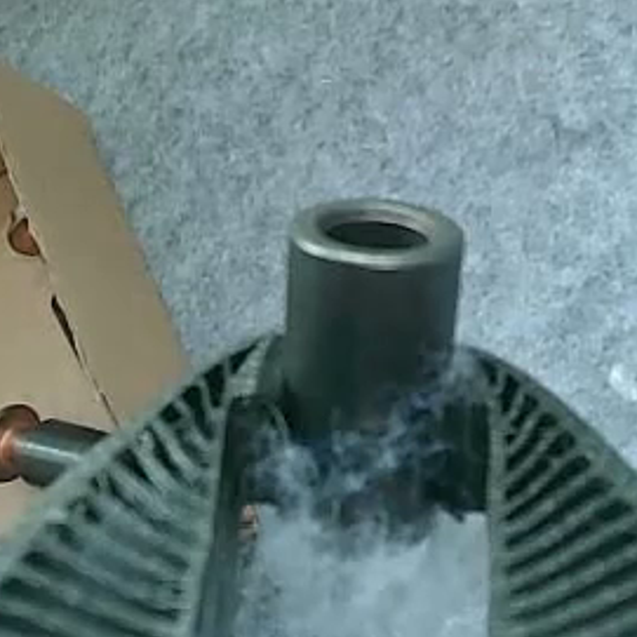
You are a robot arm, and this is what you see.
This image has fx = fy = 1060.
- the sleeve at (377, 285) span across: 18 millimeters.
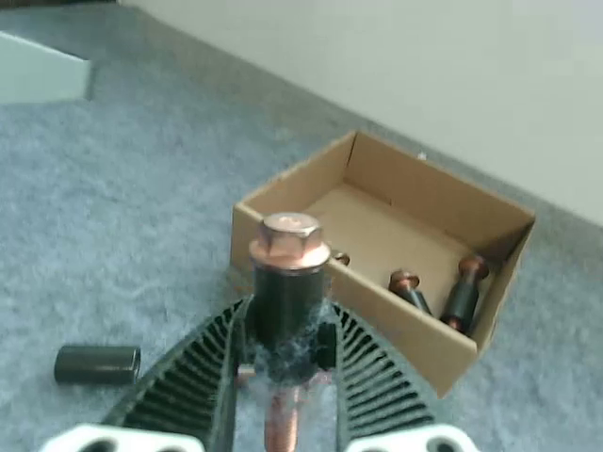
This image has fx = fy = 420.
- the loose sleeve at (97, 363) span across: 18 millimeters.
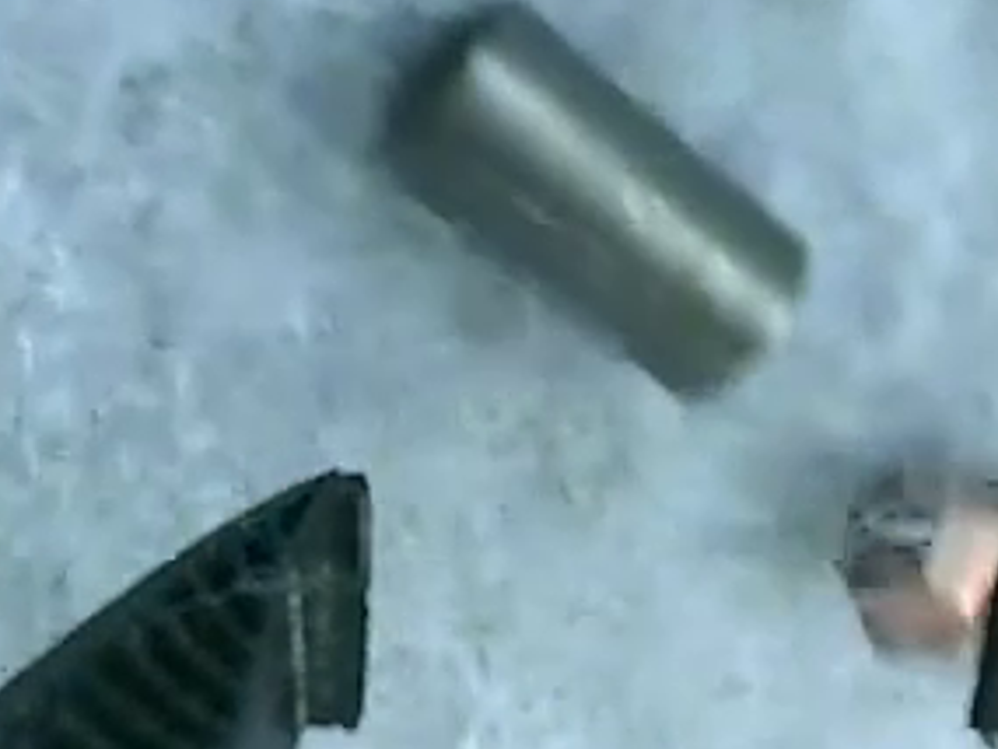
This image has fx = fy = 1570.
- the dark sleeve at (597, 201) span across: 17 millimeters.
